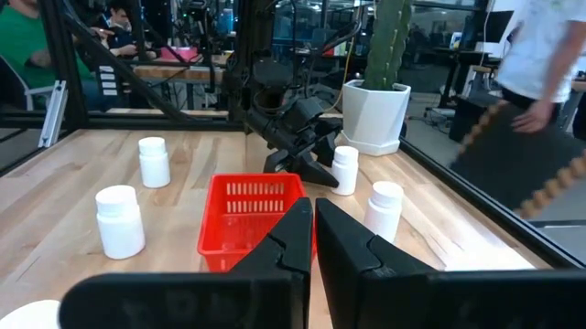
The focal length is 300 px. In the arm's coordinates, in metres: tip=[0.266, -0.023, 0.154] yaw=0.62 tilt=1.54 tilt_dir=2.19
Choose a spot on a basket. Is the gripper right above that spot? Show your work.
Basket: at (252, 215)
Spot straight below the gripper: below the picture
Error right in the picture ≈ -0.060 m
Error up in the picture ≈ 0.249 m
Picture right, in the arm's axes = (cos(yaw), sin(yaw)) = (cos(0.62), sin(0.62)) = (0.814, 0.581)
Picture up, in the arm's axes = (-sin(yaw), cos(yaw)) = (-0.581, 0.814)
Move = error right × picture right + error up × picture up = -0.060 × (0.814, 0.581) + 0.249 × (-0.581, 0.814) = (-0.194, 0.168) m
Target = tip + move = (0.266, -0.023) + (-0.194, 0.168) = (0.072, 0.145) m
Length of the move = √((-0.194)² + 0.168²) = 0.257 m
Lined up (within 0.02 m)? 0.257 ≥ 0.02, so no
